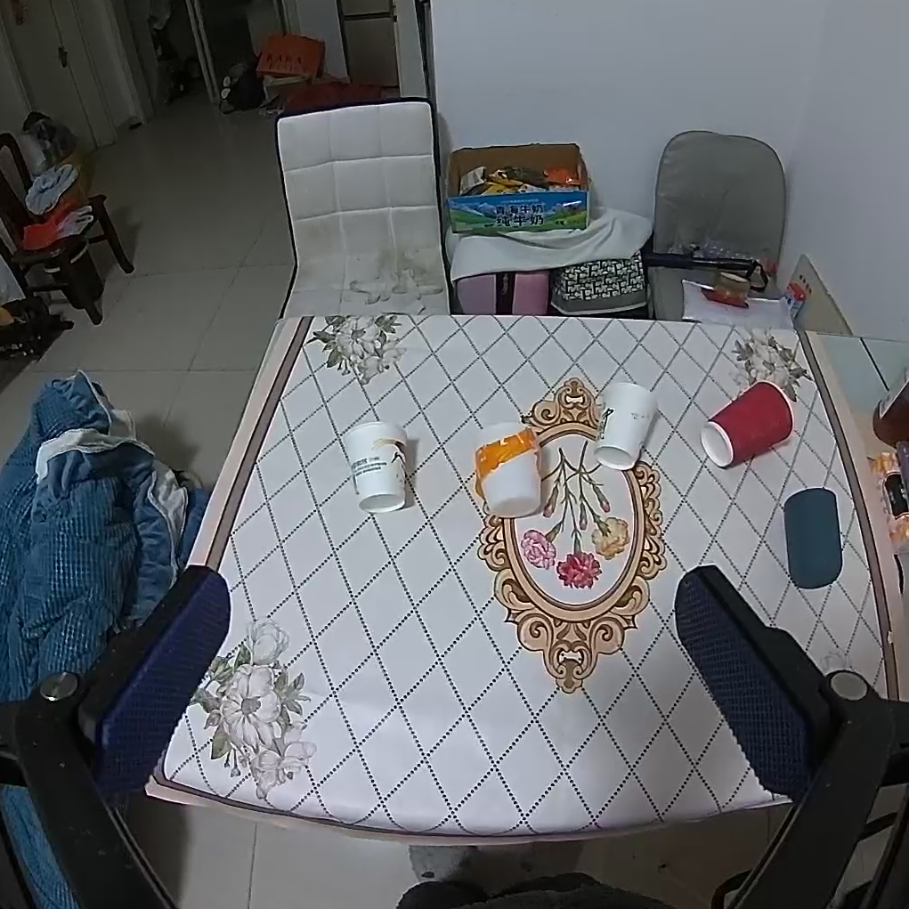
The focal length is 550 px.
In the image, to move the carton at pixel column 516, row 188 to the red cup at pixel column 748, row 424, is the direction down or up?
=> down
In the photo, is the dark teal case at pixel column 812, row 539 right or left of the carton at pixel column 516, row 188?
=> right
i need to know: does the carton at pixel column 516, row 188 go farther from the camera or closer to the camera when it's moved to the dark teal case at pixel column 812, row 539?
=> closer
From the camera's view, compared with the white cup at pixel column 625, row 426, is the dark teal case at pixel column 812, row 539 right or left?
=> right
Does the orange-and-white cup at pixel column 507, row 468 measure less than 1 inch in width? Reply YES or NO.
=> NO
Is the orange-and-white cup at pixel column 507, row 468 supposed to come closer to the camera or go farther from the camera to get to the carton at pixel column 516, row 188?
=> farther
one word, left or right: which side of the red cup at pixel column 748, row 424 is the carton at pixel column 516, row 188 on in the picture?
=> left
